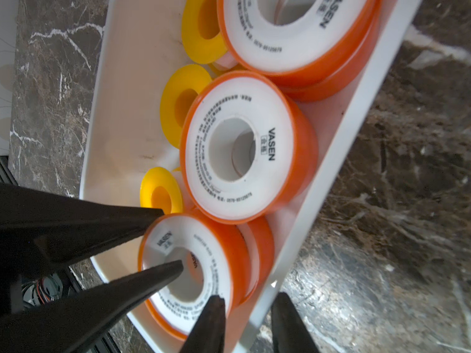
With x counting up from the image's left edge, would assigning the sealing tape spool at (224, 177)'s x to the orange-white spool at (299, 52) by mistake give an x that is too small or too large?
too small
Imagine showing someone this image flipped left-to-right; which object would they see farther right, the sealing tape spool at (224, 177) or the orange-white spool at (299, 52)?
the sealing tape spool
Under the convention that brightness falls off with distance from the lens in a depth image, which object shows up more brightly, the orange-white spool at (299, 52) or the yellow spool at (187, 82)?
the orange-white spool
